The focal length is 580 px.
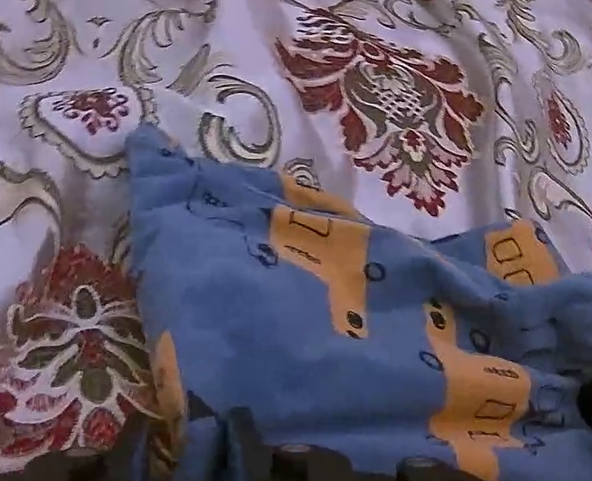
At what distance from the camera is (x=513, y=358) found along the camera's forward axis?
0.681ft

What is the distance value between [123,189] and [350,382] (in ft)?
0.414

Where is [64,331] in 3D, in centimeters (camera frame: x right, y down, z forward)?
(-7.7, 3.0, 18.1)

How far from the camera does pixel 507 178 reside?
34.2 centimetres

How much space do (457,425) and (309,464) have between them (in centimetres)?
10.2

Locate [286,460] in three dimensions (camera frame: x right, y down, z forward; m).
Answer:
(-0.001, 0.040, 0.101)

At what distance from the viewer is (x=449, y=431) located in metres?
0.180

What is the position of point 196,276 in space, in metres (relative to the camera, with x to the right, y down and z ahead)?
(-0.031, 0.011, 0.179)

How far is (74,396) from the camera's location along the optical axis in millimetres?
164

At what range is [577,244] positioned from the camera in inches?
14.15

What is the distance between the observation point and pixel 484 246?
0.266 m

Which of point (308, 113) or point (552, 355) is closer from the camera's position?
point (552, 355)

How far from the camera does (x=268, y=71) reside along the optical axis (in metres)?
0.315

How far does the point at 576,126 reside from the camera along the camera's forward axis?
0.430m

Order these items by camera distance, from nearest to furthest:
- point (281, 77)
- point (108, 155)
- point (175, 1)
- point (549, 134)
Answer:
point (108, 155) → point (281, 77) → point (175, 1) → point (549, 134)

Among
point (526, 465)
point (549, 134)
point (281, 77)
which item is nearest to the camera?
point (526, 465)

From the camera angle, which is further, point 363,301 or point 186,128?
point 186,128

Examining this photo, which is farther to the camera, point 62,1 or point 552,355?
point 62,1

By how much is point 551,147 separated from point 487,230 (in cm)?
18.0

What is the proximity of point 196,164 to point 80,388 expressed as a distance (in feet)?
0.338

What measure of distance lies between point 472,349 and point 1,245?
17.3cm

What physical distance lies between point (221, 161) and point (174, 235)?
0.073m

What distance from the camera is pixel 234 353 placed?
0.162 m
